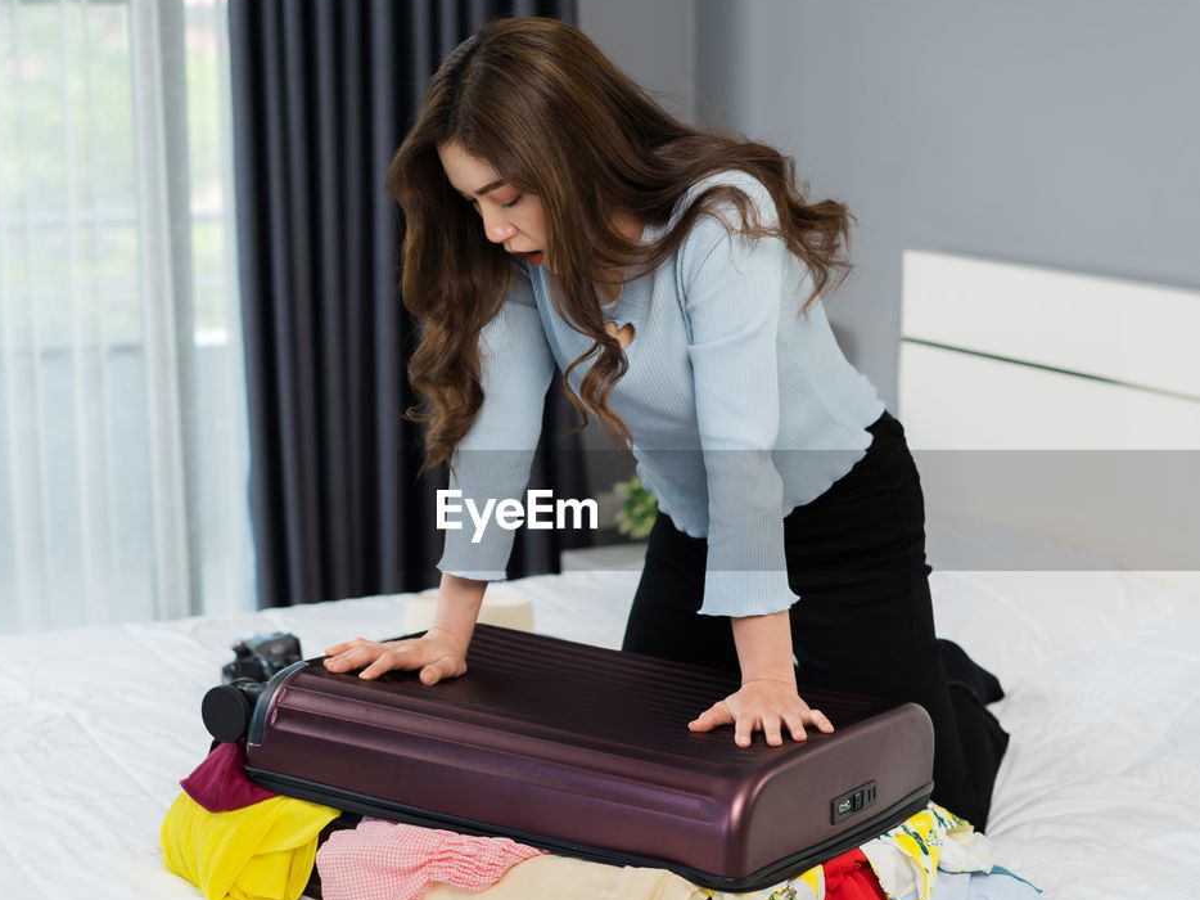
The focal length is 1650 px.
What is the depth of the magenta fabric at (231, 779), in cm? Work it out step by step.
Edges: (216, 743), (259, 802)
True span ~ 7.7 cm
Span in the image = sqrt((259 - 216)**2 + (802 - 743)**2) = 73 px
Distance from the camera = focal length * true span / span in the image = 1650 * 7.7 / 73 = 174.0 cm
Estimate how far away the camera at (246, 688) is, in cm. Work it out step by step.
Edges: (296, 635), (215, 744)
True span ~ 14.2 cm
Span in the image = sqrt((296 - 215)**2 + (744 - 635)**2) = 136 px
Distance from the camera = focal length * true span / span in the image = 1650 * 14.2 / 136 = 172.3 cm
